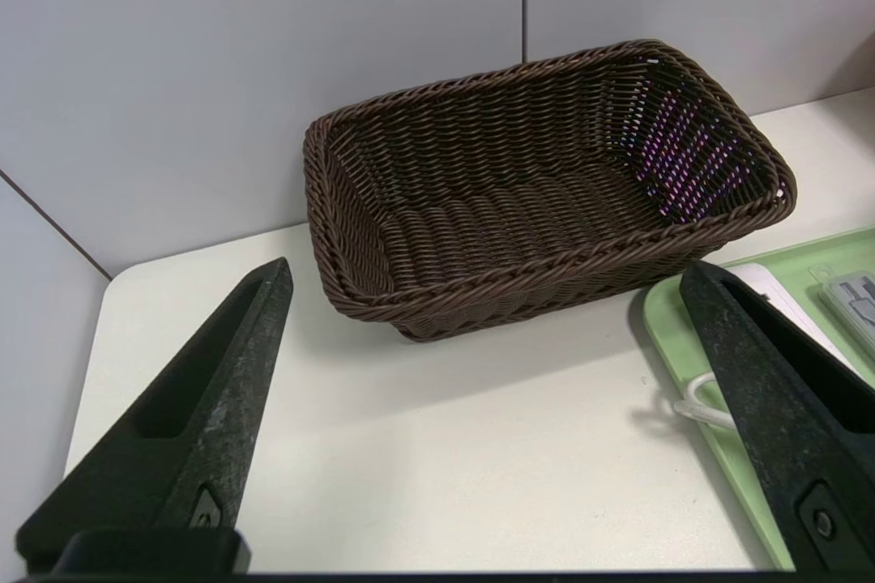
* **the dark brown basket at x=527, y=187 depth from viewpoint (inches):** 18
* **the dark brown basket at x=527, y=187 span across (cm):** 19
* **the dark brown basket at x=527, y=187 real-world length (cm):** 30
